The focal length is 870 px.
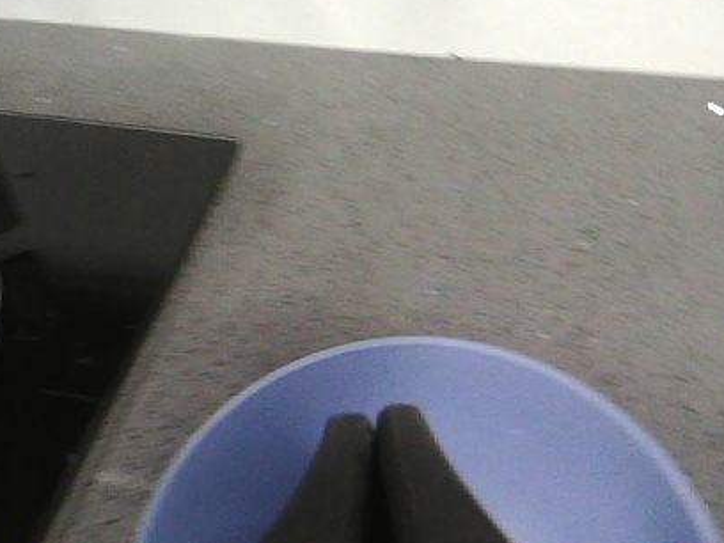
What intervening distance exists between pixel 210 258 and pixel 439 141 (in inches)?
5.57

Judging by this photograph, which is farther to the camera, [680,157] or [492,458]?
[680,157]

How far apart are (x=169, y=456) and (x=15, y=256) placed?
0.138 meters

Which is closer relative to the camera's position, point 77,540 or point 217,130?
point 77,540

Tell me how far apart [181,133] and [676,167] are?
10.28 inches

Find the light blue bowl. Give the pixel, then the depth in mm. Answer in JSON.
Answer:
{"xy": [568, 490], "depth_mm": 269}

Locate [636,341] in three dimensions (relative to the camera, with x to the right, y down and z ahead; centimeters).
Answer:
(11.5, 2.9, 36.4)

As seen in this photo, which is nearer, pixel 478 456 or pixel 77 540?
pixel 478 456

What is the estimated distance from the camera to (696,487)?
0.315 meters

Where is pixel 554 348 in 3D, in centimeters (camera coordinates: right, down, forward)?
(8.1, 3.2, 36.3)

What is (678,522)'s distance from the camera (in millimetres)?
231

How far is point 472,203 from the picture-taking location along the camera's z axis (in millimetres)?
430

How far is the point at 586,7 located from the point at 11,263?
334mm

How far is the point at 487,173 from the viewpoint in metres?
0.446

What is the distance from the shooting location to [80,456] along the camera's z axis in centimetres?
33.3

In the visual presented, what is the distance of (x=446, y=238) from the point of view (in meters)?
0.413

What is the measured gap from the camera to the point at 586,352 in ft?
1.184

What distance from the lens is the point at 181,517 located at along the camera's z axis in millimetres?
253
